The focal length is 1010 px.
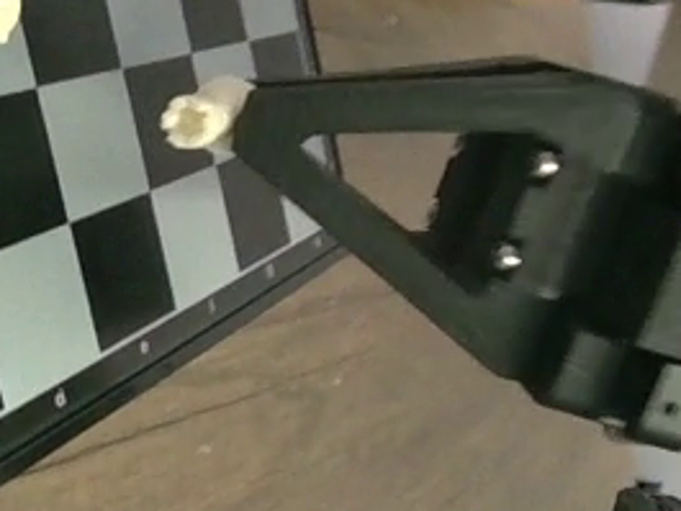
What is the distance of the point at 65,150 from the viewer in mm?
227

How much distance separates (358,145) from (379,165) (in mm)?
19

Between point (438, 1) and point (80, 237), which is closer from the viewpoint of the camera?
point (80, 237)

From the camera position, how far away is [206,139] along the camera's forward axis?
0.210 meters

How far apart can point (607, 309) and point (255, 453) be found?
0.144 metres

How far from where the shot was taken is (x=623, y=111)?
0.208 meters

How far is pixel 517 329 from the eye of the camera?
0.217 meters

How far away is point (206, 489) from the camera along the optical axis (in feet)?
0.969

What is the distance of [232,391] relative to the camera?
12.23 inches

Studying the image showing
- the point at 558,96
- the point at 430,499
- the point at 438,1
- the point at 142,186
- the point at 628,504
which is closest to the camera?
the point at 628,504

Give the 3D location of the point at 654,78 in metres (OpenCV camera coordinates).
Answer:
(0.074, -0.043, 0.246)

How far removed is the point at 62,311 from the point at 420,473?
236 millimetres

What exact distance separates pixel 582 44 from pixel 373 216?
1.762 ft

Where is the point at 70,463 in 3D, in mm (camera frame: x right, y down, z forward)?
(-67, 51, 246)

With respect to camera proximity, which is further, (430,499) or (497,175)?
(430,499)

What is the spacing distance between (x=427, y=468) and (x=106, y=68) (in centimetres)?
25.3

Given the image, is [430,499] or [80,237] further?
[430,499]

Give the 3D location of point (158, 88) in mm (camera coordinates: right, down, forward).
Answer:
(-48, -44, 258)

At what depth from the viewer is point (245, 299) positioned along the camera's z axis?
290 millimetres

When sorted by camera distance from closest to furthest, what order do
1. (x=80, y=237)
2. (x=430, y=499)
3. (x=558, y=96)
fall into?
(x=558, y=96), (x=80, y=237), (x=430, y=499)

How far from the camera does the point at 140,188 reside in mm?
250

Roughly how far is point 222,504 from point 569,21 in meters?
0.488

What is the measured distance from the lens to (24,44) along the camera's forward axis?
8.53 inches
